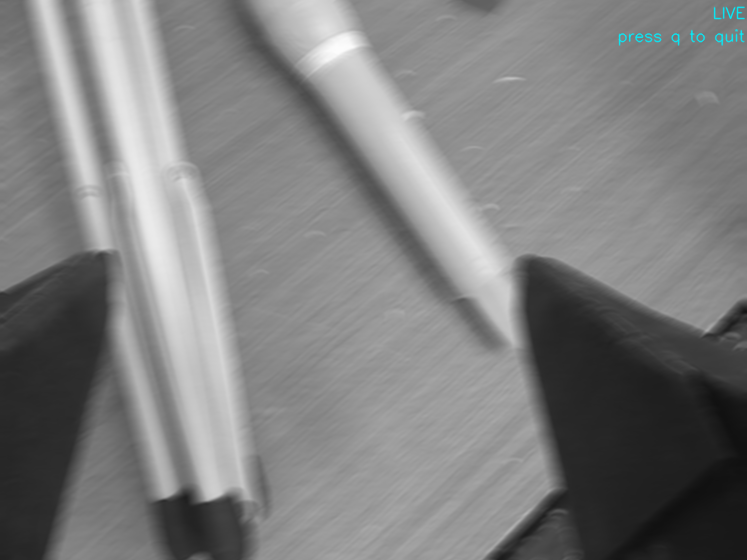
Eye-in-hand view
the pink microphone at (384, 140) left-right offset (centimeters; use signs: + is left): -3
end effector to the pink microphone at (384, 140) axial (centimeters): 15
